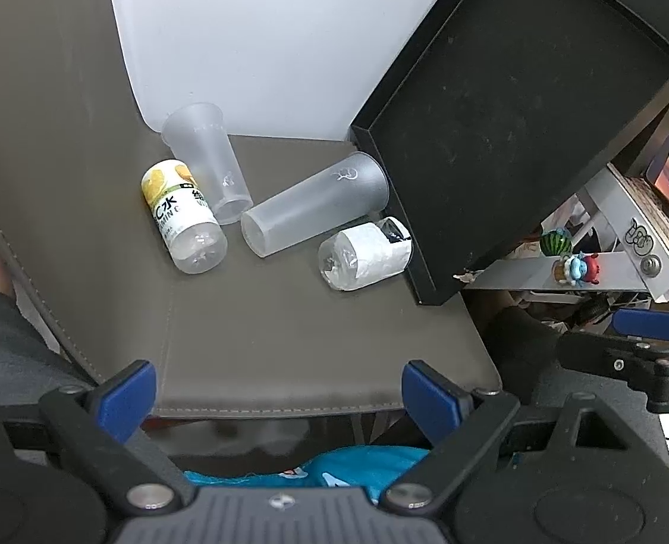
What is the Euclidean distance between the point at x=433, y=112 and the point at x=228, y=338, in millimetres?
roughly 421 mm

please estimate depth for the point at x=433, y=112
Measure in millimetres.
roughly 598 mm

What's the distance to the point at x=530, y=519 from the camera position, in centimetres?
roughly 5.4 cm

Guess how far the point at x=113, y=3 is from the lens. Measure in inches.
roughly 17.5 in

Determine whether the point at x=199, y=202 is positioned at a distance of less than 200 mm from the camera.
no

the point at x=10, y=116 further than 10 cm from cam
yes

